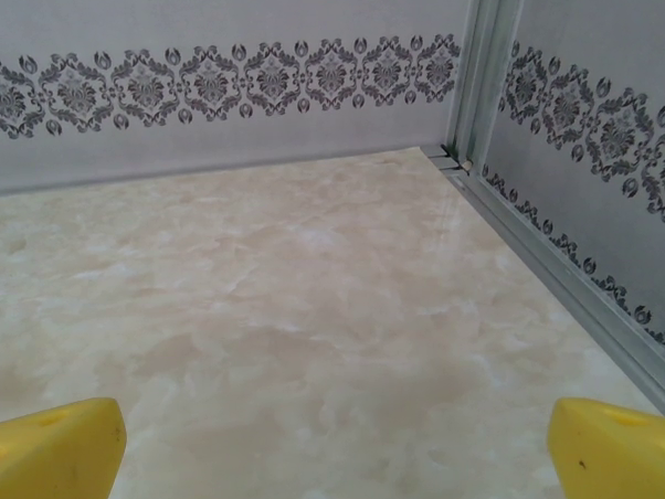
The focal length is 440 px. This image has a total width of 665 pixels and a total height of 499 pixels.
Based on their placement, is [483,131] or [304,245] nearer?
[304,245]

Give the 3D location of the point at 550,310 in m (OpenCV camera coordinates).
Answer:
(0.145, 0.041, 0.286)

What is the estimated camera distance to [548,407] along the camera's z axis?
0.229m

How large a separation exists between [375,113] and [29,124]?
318 mm

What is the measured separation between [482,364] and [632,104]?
0.723ft

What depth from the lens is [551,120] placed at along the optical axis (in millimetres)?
379

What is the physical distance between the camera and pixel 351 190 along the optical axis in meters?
0.393

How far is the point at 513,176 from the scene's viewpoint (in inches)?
17.27

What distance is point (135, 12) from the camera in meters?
0.350

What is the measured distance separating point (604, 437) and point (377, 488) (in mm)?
141

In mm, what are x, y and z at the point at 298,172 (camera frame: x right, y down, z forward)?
(-32, -73, 414)

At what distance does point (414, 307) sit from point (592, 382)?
10.9 cm

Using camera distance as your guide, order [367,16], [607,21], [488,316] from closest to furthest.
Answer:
[488,316], [607,21], [367,16]

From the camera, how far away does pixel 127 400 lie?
0.223m

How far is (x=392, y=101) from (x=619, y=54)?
20.2 centimetres

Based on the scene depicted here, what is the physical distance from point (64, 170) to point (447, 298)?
1.184 ft

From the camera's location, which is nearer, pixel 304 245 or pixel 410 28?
pixel 304 245

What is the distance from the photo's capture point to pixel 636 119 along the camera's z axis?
11.94 inches

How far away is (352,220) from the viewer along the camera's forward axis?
35.8 centimetres

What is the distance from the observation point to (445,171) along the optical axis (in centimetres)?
46.6

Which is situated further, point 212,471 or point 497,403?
point 497,403

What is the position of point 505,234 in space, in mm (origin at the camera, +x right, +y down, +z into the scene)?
(160, -14, 401)

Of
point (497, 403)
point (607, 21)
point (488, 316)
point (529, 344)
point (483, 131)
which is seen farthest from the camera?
point (483, 131)
